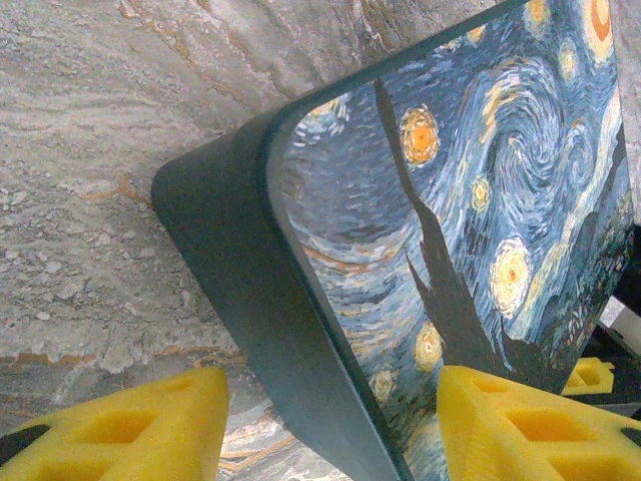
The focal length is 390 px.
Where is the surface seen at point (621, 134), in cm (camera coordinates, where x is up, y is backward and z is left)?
(4.5, -16.4, -12.5)

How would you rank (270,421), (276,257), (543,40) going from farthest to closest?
(270,421) > (543,40) > (276,257)

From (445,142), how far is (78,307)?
10.8 cm

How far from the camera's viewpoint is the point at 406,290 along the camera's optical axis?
8.4 centimetres

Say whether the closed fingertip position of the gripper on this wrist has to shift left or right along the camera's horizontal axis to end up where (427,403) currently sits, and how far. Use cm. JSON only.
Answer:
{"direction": "right", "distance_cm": 2.3}

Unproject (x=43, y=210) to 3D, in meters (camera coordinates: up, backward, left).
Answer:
(0.008, -0.105, 0.076)

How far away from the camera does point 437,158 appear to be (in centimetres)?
8.8

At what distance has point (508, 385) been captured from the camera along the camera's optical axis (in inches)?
3.08

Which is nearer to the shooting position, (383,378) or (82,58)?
(383,378)

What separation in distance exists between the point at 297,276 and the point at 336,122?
0.028 meters

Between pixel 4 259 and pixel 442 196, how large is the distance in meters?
0.111

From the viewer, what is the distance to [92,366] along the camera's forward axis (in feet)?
0.373

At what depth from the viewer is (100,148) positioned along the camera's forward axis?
0.113 m

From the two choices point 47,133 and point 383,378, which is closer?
point 383,378

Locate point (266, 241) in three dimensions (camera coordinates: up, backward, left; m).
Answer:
(0.000, -0.070, 0.010)

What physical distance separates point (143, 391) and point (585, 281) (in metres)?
0.153

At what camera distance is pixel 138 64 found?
118 mm

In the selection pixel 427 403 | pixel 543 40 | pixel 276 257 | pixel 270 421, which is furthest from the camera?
pixel 270 421

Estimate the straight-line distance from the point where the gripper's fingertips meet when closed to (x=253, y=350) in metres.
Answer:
0.040

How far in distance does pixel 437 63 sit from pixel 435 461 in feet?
0.310

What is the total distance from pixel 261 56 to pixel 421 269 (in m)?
0.103

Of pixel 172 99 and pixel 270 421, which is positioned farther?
pixel 270 421

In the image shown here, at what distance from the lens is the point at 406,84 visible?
81 mm

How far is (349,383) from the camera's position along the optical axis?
0.256 ft

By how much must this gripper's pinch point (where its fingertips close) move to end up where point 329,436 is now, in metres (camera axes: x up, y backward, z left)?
(-0.022, -0.022, 0.000)

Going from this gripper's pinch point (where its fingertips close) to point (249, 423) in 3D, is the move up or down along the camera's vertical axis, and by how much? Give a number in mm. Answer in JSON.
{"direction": "down", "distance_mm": 33}

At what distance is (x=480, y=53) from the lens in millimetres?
96
